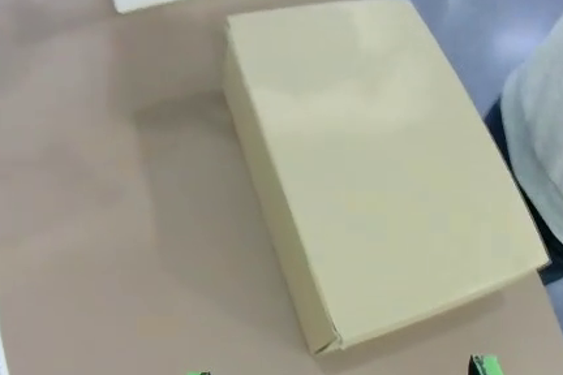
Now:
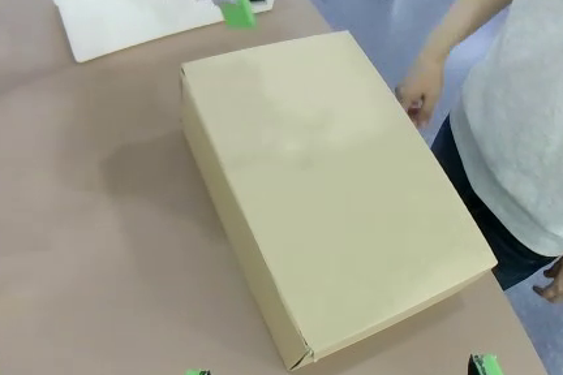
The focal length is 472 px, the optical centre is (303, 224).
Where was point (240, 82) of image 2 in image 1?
[289, 41]
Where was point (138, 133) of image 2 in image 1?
[176, 89]
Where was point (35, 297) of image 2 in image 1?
[50, 253]
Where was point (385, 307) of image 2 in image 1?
[426, 299]
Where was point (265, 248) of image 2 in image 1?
[301, 220]
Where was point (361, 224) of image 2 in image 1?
[408, 205]
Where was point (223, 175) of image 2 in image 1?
[262, 137]
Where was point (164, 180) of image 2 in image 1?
[199, 140]
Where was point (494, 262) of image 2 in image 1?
[545, 259]
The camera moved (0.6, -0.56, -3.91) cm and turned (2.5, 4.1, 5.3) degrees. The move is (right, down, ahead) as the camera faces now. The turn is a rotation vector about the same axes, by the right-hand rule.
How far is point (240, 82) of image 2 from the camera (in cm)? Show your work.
Match in image 1: (289, 41)
Lens distortion: too large to triangulate
Estimated depth ≈ 48.7 cm
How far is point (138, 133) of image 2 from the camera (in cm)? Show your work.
Match in image 1: (176, 89)
Lens distortion: too large to triangulate
Estimated depth ≈ 58.2 cm
